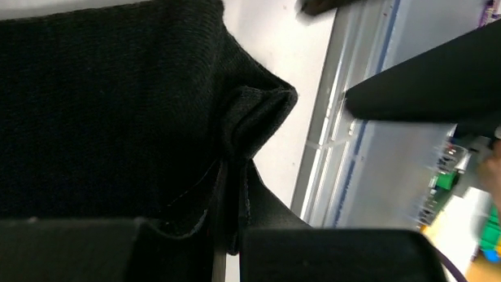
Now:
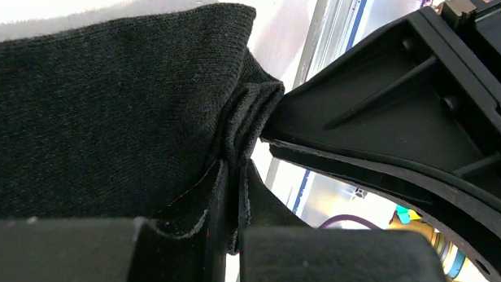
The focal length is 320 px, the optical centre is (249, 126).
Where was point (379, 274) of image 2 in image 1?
on the gripper
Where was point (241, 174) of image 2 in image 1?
on the gripper
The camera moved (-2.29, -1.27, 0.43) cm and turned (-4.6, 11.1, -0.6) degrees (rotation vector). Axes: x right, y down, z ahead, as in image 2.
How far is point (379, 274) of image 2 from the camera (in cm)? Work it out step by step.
Match in image 1: it moves with the camera, so can't triangulate
Depth: about 3.1 cm
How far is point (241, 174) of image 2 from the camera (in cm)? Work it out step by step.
Match in image 1: it moves with the camera, so can't triangulate
Depth: about 11.9 cm
